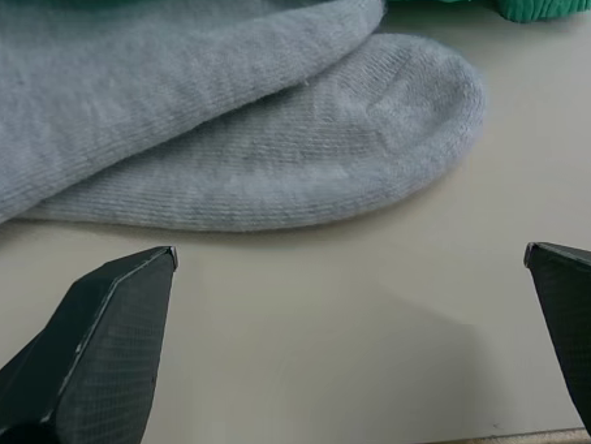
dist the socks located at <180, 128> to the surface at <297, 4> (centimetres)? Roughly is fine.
~6 cm
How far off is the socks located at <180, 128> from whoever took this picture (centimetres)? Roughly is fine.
~12 cm
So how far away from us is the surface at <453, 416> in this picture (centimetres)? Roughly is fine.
~10 cm
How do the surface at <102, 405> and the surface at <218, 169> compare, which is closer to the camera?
the surface at <102, 405>
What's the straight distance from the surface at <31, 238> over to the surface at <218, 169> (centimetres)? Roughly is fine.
~5 cm
